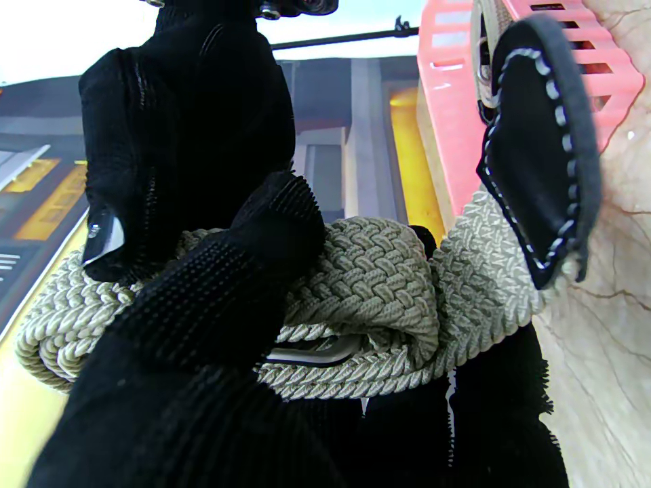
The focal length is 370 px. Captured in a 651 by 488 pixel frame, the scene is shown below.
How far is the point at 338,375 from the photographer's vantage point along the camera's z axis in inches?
4.05

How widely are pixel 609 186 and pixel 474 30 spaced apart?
8.46 inches

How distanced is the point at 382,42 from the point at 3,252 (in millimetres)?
913

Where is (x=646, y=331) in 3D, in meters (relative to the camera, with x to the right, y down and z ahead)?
(0.182, 0.049, 0.209)

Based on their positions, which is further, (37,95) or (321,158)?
(37,95)

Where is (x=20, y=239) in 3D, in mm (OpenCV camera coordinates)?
(-509, -7, 607)

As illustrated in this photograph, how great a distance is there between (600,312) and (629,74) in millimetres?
146

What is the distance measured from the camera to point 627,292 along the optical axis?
8.77 inches

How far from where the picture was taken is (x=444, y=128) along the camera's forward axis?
364 millimetres

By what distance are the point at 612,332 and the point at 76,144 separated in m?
0.970

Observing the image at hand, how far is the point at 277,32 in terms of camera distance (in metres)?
0.958

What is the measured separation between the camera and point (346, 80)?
2.981ft

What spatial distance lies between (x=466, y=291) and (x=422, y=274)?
0.016m

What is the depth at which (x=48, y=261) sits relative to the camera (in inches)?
22.69

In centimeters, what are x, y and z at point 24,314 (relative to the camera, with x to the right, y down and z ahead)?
(-42.2, 9.9, 50.6)

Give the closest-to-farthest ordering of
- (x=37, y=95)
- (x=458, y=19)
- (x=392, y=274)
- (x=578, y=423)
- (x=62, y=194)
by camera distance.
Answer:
(x=392, y=274), (x=578, y=423), (x=458, y=19), (x=62, y=194), (x=37, y=95)

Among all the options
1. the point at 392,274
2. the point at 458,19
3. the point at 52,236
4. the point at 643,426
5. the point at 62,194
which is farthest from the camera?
the point at 62,194

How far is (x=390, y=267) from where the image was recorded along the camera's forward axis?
0.098 m

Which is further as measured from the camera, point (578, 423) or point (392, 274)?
point (578, 423)

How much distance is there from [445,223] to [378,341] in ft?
1.858

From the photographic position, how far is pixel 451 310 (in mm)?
106

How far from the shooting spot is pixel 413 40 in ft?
3.055

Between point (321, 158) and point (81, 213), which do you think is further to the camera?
point (321, 158)
